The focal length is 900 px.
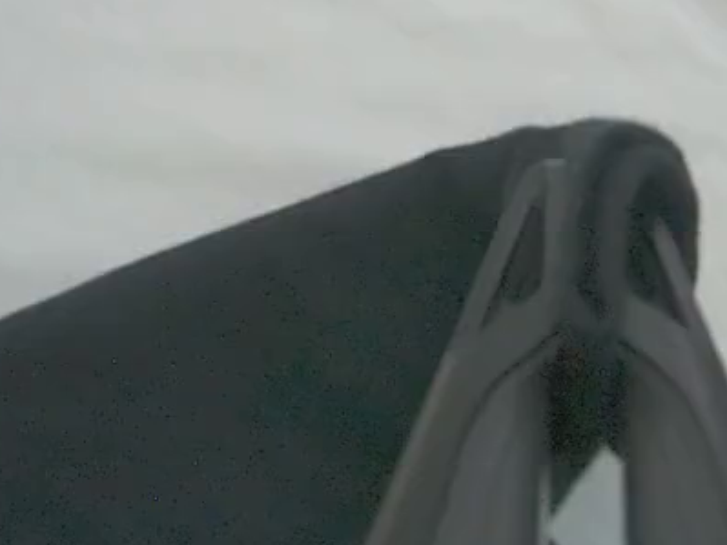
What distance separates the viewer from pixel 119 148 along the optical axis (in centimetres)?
16.9

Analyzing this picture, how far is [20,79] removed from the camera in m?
0.174

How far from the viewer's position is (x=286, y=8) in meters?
0.177

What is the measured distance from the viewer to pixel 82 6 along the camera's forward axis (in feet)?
0.585

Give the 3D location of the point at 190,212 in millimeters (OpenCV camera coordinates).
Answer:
(-30, -11, 167)

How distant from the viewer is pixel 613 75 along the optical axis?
17.2cm

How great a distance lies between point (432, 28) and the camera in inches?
6.95

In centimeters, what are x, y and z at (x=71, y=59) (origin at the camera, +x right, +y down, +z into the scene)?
(-5.3, -4.0, 17.5)

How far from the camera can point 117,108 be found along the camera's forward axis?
0.171m

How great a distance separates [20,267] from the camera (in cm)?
16.5

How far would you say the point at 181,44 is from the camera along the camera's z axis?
175 mm

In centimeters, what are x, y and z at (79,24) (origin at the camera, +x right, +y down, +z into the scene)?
(-5.3, -4.7, 17.7)
